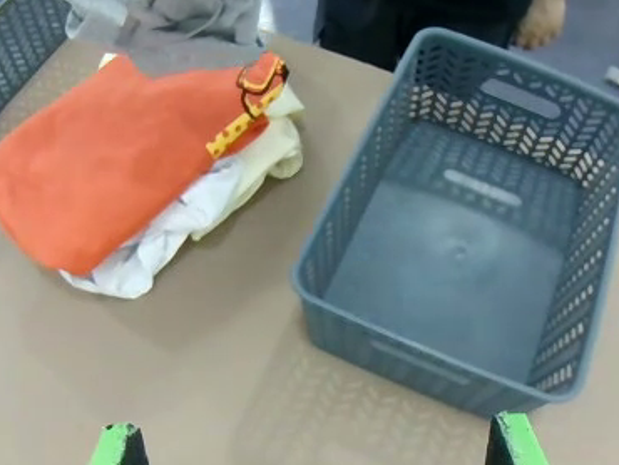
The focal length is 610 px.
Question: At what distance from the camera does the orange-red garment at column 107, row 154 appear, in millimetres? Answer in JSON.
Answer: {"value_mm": 509}

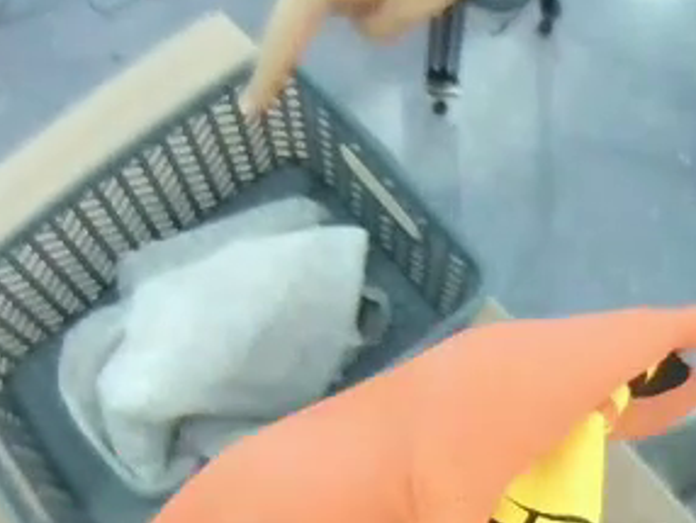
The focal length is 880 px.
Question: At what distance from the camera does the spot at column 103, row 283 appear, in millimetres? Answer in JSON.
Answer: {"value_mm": 633}

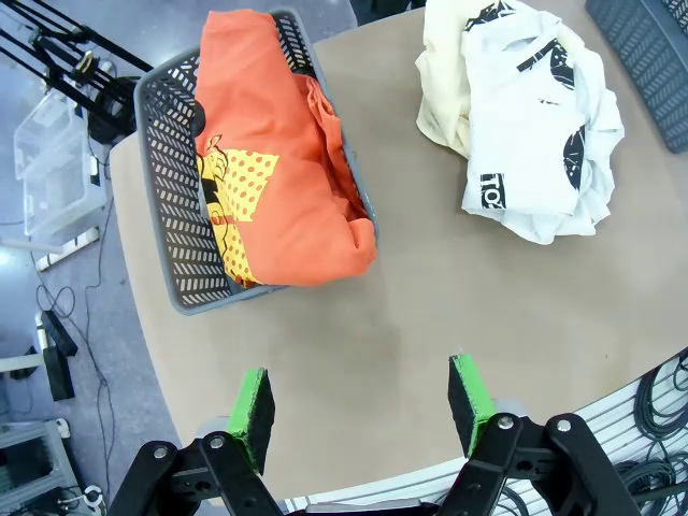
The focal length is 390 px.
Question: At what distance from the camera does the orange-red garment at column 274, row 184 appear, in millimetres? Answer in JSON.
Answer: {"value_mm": 346}

